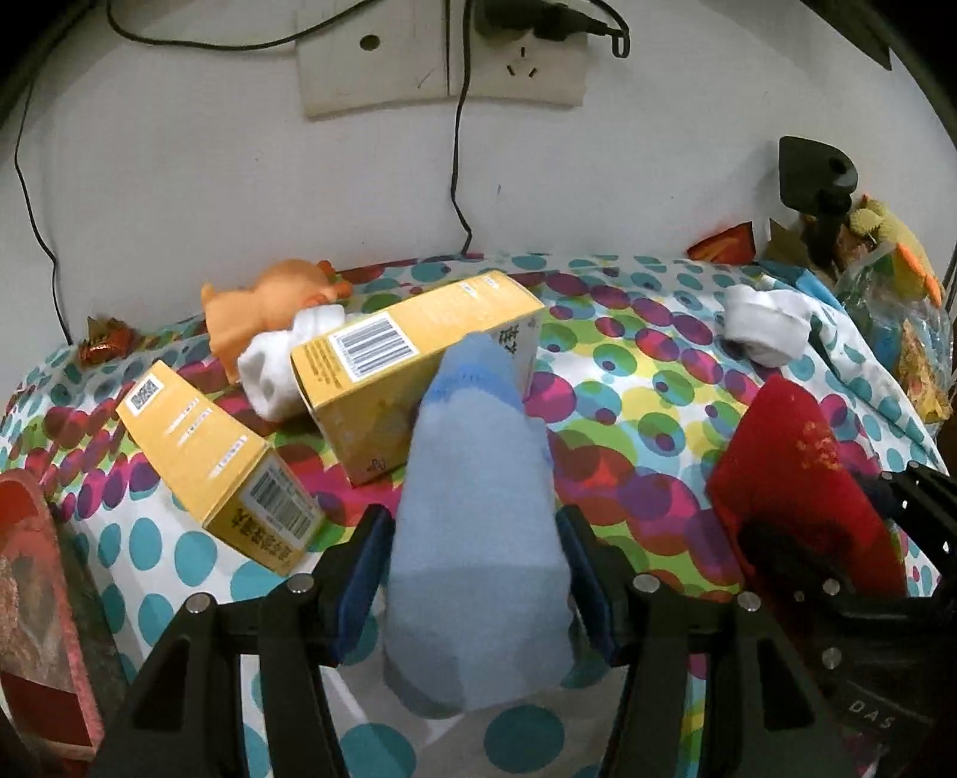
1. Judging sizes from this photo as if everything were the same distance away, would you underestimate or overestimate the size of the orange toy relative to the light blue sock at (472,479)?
underestimate
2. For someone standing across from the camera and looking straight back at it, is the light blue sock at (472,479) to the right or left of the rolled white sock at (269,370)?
left
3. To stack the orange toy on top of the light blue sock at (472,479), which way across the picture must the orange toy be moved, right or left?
right
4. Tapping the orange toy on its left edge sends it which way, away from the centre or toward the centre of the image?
toward the centre
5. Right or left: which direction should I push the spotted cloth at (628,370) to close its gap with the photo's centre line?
left
